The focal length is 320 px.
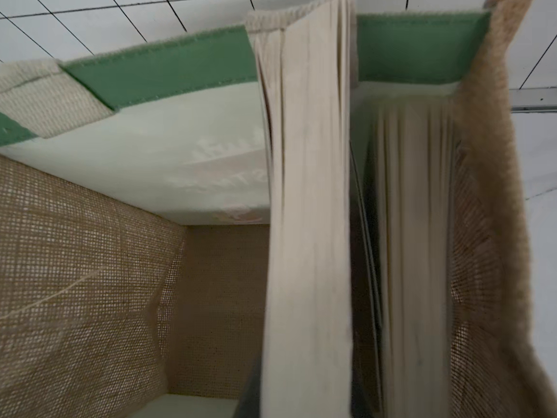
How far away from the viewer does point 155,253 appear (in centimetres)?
29.4

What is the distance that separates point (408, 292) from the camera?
0.102m

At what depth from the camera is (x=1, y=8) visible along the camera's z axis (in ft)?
1.071

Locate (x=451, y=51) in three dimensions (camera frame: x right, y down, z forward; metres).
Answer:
(0.056, -0.048, 0.096)

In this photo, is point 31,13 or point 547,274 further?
point 31,13

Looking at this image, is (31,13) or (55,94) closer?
(55,94)

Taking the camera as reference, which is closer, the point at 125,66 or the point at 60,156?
the point at 125,66

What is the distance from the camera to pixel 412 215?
10.6 cm

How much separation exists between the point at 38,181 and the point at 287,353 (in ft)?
0.626

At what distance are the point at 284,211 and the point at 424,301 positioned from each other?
0.060 metres

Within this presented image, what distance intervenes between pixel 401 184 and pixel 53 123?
0.499ft

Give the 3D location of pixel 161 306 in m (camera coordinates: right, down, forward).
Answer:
(-0.102, 0.079, 0.305)

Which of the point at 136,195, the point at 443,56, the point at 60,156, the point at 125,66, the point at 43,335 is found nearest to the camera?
the point at 443,56

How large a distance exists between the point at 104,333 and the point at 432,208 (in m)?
0.234

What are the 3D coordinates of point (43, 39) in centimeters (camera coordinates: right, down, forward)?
(-25.7, -17.5, 36.2)

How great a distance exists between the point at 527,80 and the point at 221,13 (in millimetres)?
327

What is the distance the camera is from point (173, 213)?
0.954 feet

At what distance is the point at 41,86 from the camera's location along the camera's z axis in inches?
5.11

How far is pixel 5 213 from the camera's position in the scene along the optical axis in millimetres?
180

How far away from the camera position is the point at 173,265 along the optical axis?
31.8 centimetres

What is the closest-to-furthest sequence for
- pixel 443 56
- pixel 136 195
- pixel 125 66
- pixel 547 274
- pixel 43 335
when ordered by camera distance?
pixel 443 56, pixel 125 66, pixel 43 335, pixel 136 195, pixel 547 274

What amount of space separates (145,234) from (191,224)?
0.060 m

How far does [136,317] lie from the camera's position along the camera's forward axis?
0.898 feet
